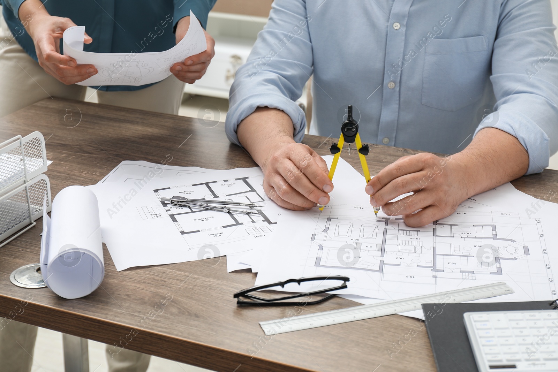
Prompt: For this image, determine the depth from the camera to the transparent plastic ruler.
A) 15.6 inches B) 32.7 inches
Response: B

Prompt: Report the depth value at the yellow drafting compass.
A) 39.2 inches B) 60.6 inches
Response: A

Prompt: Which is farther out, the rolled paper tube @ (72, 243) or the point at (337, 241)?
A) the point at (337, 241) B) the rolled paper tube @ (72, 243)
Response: A

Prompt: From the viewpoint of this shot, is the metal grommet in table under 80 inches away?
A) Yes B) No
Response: A

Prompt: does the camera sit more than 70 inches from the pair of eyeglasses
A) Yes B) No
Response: B

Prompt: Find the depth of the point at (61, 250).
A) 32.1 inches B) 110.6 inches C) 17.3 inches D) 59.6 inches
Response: A

